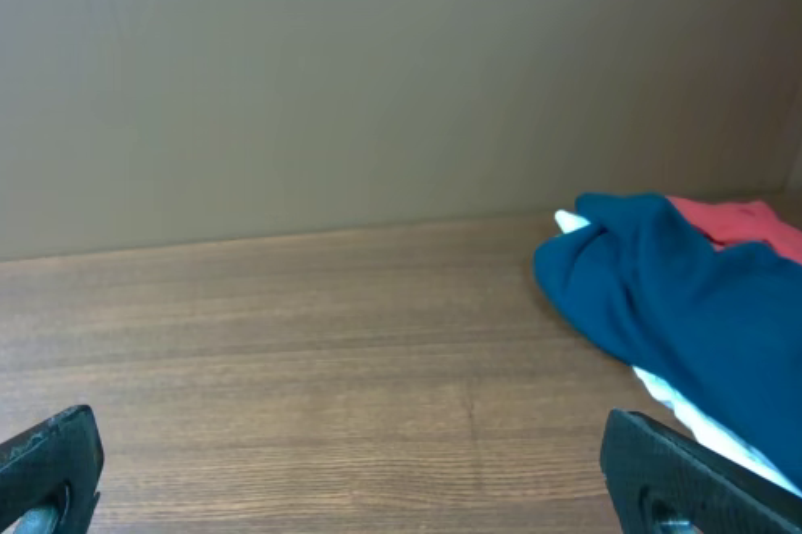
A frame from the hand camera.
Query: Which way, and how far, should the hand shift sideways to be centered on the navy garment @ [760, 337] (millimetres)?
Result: 244 millimetres to the right
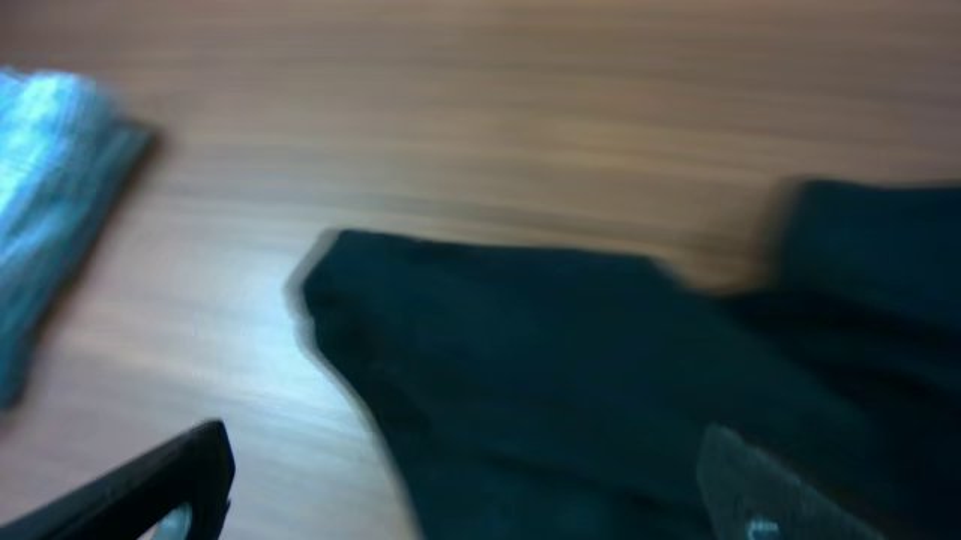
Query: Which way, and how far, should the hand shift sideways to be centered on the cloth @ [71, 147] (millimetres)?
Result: 308 millimetres to the left
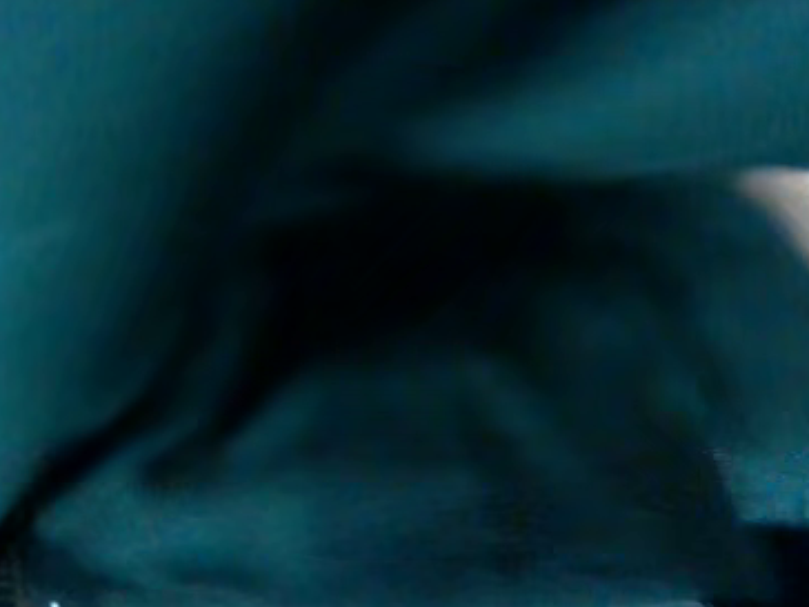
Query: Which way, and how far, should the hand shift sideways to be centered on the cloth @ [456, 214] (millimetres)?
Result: 19 millimetres to the right
